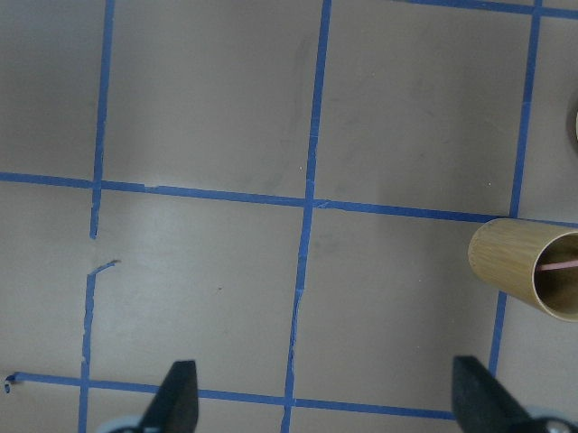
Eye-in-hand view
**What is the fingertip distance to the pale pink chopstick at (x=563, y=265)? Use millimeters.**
347 millimeters.

